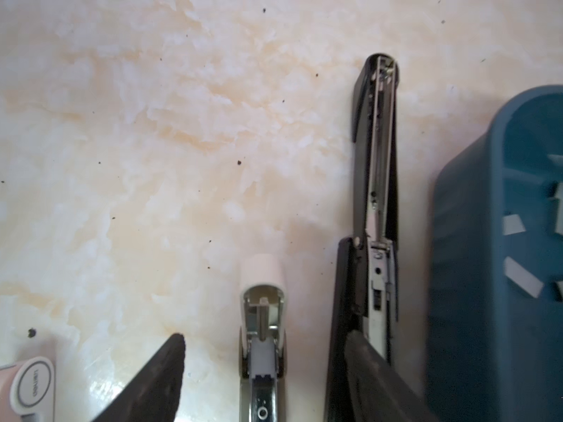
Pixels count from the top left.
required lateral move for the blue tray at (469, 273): Right.
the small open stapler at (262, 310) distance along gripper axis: 0.7 inches.
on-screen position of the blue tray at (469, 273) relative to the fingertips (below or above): Above.
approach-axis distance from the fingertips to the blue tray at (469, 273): 1.2 inches.
